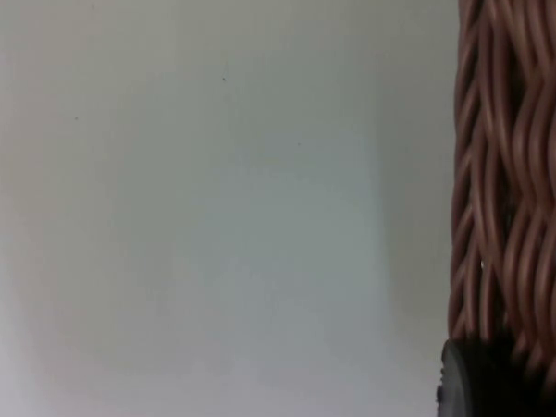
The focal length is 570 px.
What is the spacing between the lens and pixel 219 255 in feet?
0.815

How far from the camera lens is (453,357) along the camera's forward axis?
0.109 meters

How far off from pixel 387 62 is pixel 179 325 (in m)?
0.152

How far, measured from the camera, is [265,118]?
0.248m

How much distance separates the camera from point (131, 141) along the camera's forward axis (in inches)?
9.00

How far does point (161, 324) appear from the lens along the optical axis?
9.56 inches

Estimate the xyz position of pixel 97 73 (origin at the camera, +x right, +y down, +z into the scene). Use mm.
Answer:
(-69, -52, 221)

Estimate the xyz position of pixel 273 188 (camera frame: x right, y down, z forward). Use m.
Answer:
(-0.002, -0.009, 0.254)

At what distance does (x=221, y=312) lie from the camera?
252mm

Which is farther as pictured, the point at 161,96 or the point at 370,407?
the point at 370,407

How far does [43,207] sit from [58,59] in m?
0.056

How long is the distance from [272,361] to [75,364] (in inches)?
3.41

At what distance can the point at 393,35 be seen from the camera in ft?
0.867

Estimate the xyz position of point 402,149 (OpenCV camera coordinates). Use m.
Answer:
(0.060, -0.029, 0.275)

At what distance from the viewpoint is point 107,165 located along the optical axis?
22.7 cm

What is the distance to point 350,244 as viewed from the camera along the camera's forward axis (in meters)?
0.272

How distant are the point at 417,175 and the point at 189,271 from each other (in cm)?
12.1

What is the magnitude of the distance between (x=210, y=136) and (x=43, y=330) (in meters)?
0.102

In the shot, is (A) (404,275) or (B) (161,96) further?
(A) (404,275)

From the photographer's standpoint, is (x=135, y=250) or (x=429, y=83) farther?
(x=429, y=83)

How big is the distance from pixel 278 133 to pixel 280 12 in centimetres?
5.1
